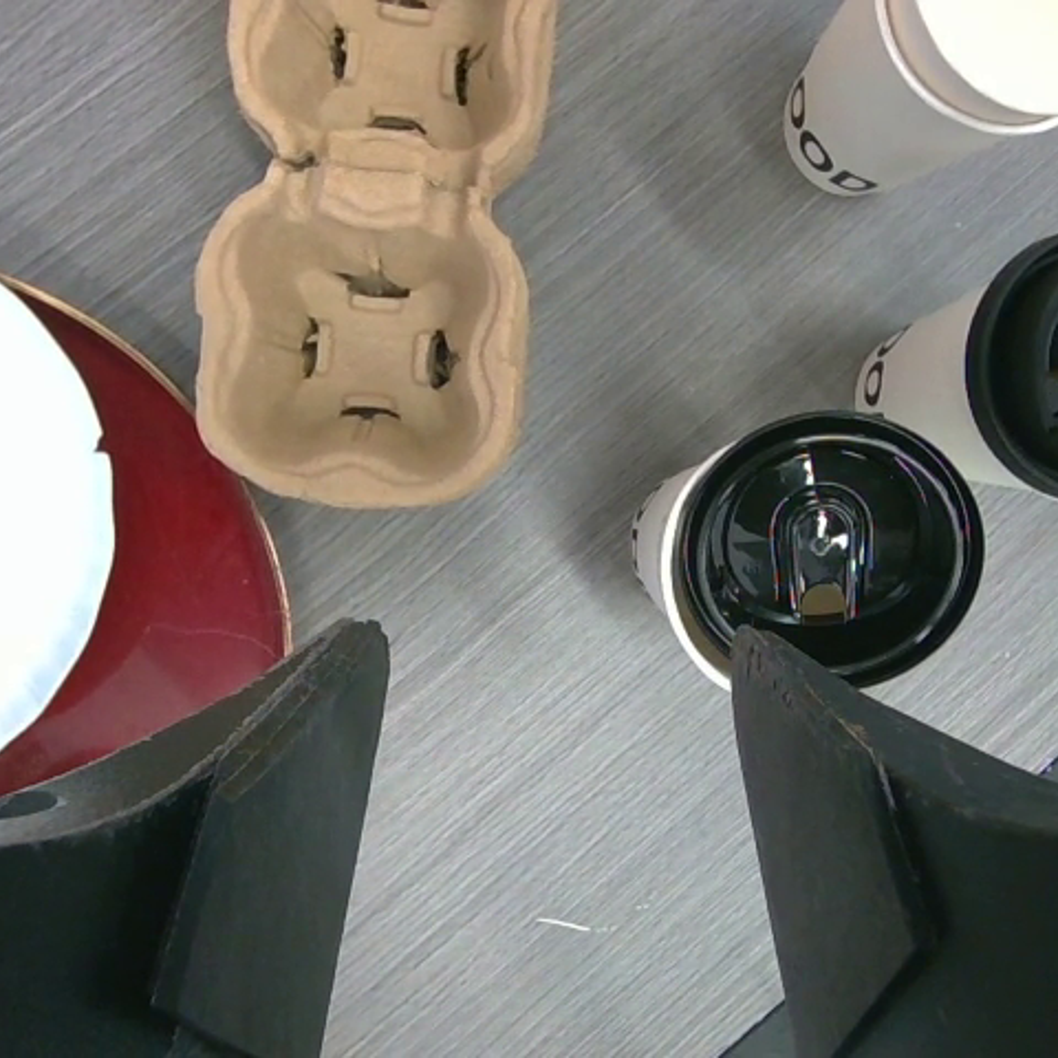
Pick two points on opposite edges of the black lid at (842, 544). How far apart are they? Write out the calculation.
Real size: about 8.8 cm
Edges: (689, 506), (977, 578)
Size in pixels = sqrt((977 - 689)^2 + (578 - 506)^2) = 297 px
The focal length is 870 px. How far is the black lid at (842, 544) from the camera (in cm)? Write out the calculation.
Depth = focal length * real size / size in pixels = 870 * 8.8 / 297 = 25.8 cm
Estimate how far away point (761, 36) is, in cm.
37.0
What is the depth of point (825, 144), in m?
0.342
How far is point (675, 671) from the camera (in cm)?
38.4
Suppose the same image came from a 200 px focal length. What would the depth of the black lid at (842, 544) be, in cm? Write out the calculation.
Depth = focal length * real size / size in pixels = 200 * 8.8 / 297 = 5.9 cm
